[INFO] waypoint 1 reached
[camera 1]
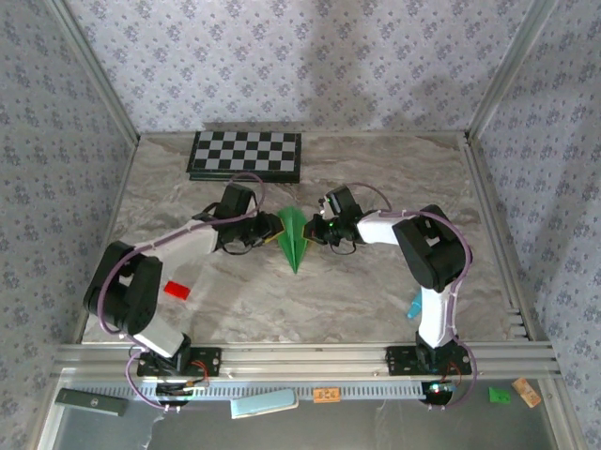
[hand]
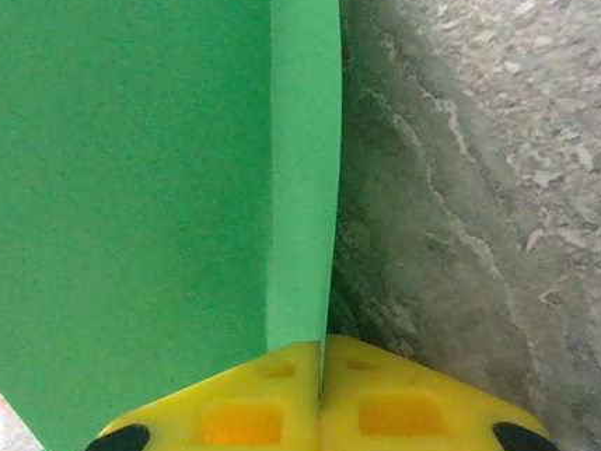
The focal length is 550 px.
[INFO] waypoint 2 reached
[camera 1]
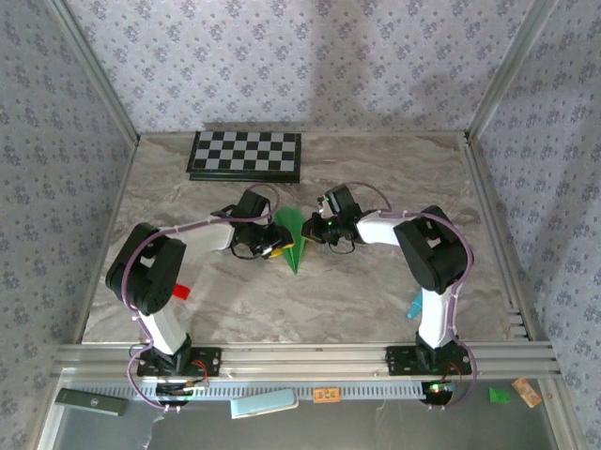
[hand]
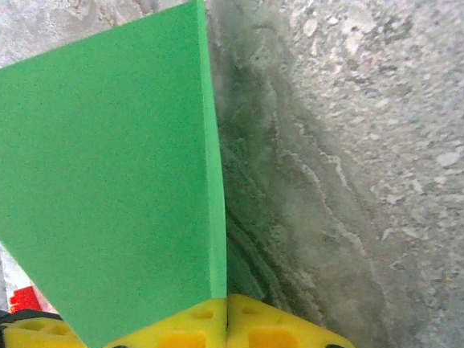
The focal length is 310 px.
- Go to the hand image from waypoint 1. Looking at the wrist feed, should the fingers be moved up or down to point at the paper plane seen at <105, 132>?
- Up.
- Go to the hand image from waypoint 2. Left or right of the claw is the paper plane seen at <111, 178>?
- Left.
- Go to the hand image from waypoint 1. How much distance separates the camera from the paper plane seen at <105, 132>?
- Roughly 89mm.
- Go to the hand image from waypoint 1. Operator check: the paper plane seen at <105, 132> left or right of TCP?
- Left.
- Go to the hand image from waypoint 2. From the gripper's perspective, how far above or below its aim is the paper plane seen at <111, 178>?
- 36mm up.
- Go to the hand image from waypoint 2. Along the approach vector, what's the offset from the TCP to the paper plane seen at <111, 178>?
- Roughly 17mm.
